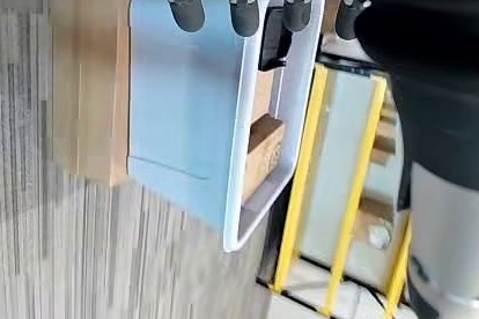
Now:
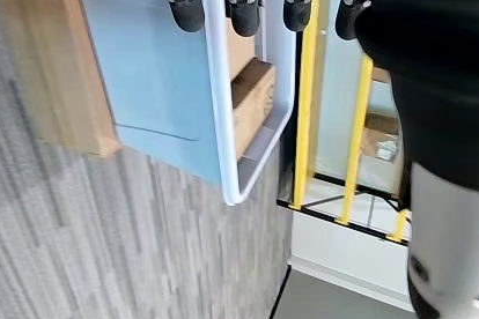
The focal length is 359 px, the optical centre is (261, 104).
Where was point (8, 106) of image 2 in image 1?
[34, 124]
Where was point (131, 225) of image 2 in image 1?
[110, 273]
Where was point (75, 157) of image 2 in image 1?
[77, 187]
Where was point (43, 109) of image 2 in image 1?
[65, 132]
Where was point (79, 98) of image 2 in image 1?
[104, 125]
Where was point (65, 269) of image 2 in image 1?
[35, 307]
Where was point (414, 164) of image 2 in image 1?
on the gripper
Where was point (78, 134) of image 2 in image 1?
[92, 160]
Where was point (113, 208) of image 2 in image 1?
[98, 249]
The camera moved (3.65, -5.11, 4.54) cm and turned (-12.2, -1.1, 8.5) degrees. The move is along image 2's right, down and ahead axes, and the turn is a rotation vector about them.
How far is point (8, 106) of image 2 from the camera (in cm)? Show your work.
Same point in image 1: (34, 124)
Lens distortion: small
Corrected for the turn = (34, 124) rotated by (12.2, 1.1, -8.5) degrees = (43, 80)
Shift in x = 43 - 8 = 35 px
Pixels from centre = 43 - 261 = -218 px
Depth = (focal length * move right - pixels from centre * move ahead) / shift = (359 * 3.65 - (-218) * 4.54) / 35 = (1310.35 - (-989.72)) / 35 = 2300.07 / 35 = 65.7 cm
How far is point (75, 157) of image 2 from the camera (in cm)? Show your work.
Same point in image 1: (77, 187)
Lens distortion: small
Corrected for the turn = (77, 187) rotated by (12.2, 1.1, -8.5) degrees = (100, 133)
Shift in x = 100 - 75 = 25 px
Pixels from centre = 100 - 261 = -161 px
Depth = (focal length * move right - pixels from centre * move ahead) / shift = (359 * 3.65 - (-161) * 4.54) / 25 = (1310.35 - (-730.94)) / 25 = 2041.29 / 25 = 81.7 cm
